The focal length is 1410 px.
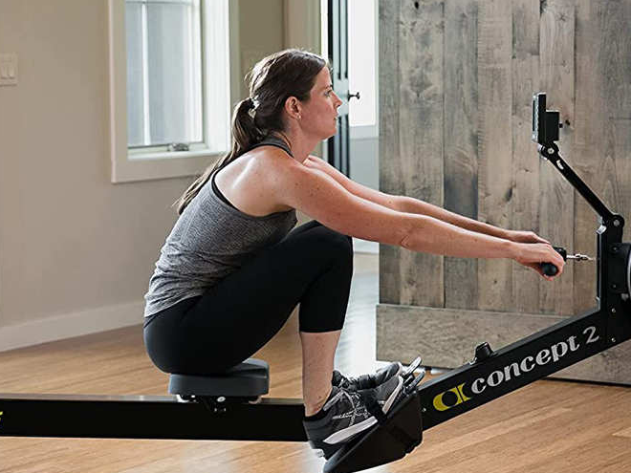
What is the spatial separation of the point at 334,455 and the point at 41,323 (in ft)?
9.36

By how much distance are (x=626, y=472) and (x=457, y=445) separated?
0.51 m

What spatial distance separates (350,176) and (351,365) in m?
3.38

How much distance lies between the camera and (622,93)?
4.65 meters

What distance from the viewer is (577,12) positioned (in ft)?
15.4

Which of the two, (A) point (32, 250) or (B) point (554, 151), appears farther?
(A) point (32, 250)

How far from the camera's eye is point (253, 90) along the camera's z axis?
328cm

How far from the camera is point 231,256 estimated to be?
10.4 ft

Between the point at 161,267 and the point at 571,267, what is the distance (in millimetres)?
1973

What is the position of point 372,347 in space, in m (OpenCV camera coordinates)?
(0.23, 0.44, 5.62)

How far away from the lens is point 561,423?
4.20m

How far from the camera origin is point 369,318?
6371 mm

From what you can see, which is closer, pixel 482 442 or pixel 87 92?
pixel 482 442

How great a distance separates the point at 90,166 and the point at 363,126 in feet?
10.4

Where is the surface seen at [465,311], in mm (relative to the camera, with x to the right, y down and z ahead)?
(531, 264, 5004)

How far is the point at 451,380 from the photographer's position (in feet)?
10.4

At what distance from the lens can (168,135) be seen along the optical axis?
6450 mm

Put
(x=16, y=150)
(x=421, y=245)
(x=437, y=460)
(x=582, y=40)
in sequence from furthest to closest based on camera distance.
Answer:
(x=16, y=150), (x=582, y=40), (x=437, y=460), (x=421, y=245)

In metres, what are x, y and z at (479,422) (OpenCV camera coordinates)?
(0.49, 0.56, 4.21)

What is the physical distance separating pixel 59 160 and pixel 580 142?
2.21m

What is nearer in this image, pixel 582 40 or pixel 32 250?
pixel 582 40

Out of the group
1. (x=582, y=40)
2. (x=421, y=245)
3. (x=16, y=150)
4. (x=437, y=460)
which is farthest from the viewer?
(x=16, y=150)

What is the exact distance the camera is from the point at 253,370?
125 inches
